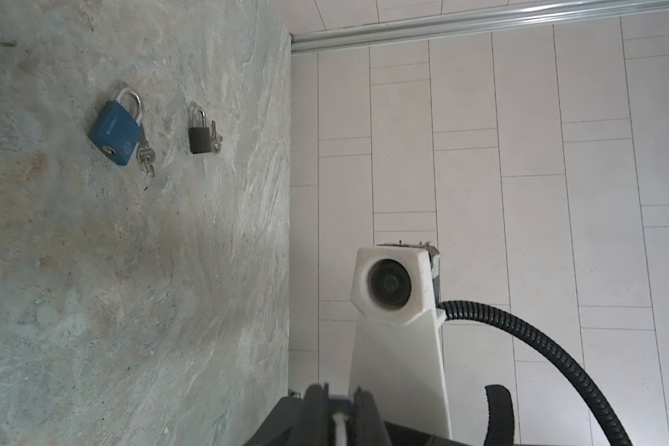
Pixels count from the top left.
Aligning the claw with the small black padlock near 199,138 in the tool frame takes 0.14 m left and 0.06 m down.
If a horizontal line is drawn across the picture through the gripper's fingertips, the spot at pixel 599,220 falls above it.
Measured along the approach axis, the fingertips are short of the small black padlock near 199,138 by 0.35 m.
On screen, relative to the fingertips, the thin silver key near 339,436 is lower.
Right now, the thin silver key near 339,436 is 0.02 m from the gripper tips.
